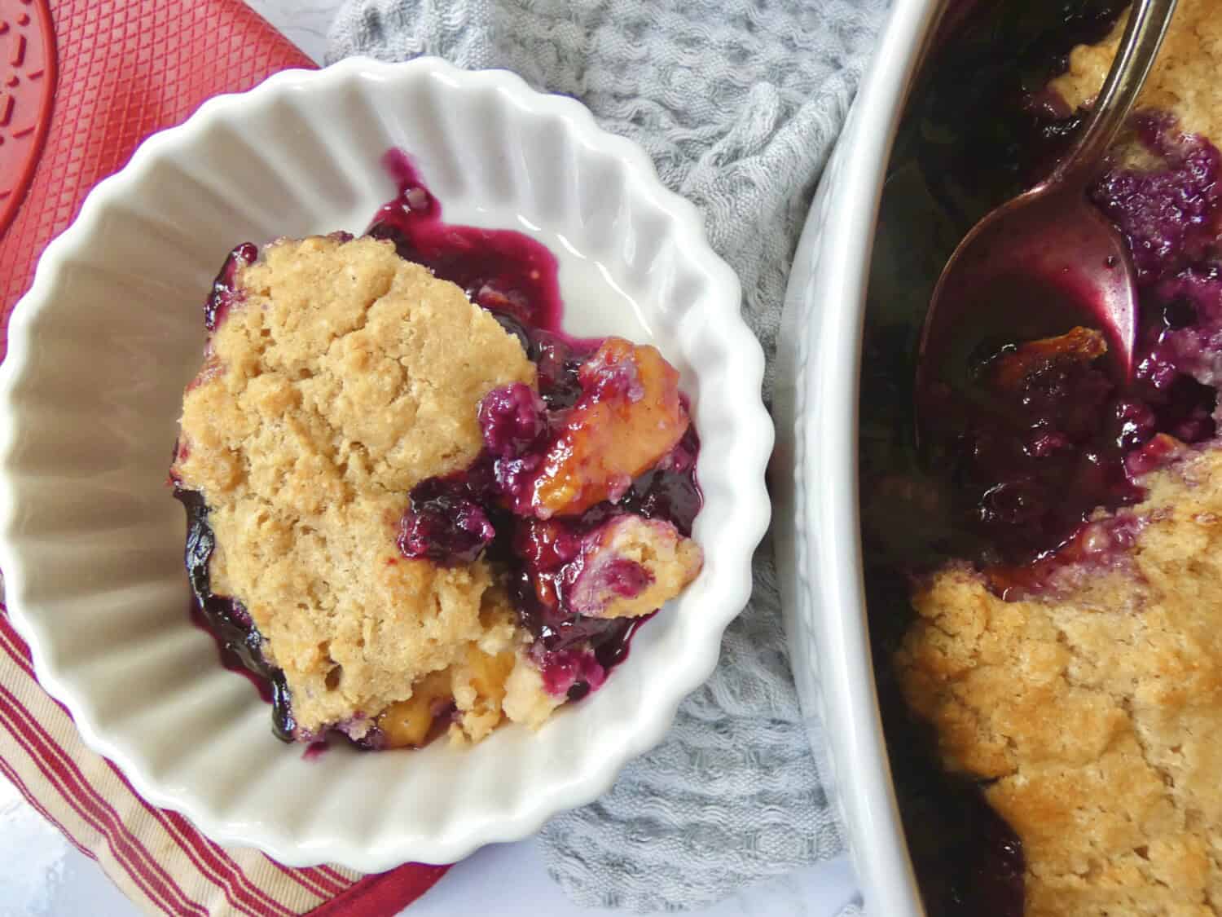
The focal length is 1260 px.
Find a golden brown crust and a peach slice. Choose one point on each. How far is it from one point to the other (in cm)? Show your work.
Golden brown crust: at (344, 466), depth ≈ 22.4 cm
Peach slice: at (611, 429), depth ≈ 22.1 cm
Offset across the image ≈ 4.8 cm
Depth offset = 22.4 − 22.1 = 0.3 cm
Distance = √(offset across the image² + depth offset²) = √(4.8² + 0.3²) = 4.8 cm
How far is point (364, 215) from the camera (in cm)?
26.1
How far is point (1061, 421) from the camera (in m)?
0.220
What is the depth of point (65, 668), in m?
0.222
